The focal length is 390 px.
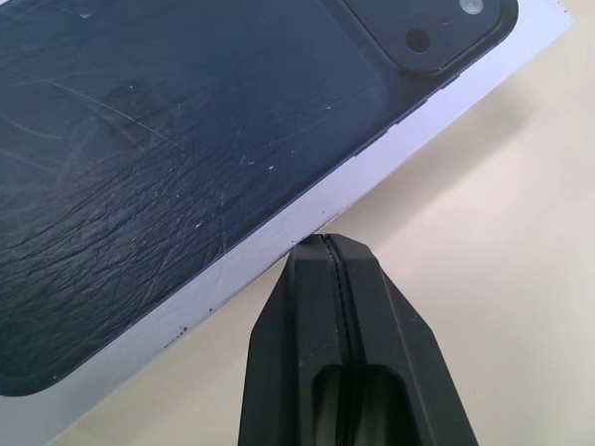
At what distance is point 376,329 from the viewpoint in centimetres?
6.4

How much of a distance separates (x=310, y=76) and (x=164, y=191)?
0.045 metres

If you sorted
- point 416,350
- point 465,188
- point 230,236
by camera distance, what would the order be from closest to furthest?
point 416,350 < point 230,236 < point 465,188

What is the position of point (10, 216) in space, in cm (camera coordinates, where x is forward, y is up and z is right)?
(8.3, 0.1, -6.2)

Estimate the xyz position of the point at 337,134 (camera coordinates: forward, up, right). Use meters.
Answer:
(0.096, 0.022, 0.010)

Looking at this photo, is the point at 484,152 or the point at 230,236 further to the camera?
the point at 484,152

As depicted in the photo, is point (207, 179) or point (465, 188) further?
point (465, 188)

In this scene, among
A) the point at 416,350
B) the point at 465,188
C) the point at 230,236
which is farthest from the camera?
the point at 465,188

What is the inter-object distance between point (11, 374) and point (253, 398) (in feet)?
0.179

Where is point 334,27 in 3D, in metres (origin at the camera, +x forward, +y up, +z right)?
(0.098, 0.050, 0.009)

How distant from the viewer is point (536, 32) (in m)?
0.105

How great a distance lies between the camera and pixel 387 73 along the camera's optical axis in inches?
3.89

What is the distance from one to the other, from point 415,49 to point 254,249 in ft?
0.215

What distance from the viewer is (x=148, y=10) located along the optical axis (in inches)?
3.62

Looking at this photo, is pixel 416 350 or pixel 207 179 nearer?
pixel 416 350

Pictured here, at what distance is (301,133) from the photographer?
9.4 cm

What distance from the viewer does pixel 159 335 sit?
8.3cm

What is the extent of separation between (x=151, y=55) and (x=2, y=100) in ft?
0.113

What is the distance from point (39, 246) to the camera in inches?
3.25

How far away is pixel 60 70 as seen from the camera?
88 millimetres

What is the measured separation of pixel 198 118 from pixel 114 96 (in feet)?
0.065

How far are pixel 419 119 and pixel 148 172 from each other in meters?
0.067

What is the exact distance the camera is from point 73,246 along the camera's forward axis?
83 millimetres
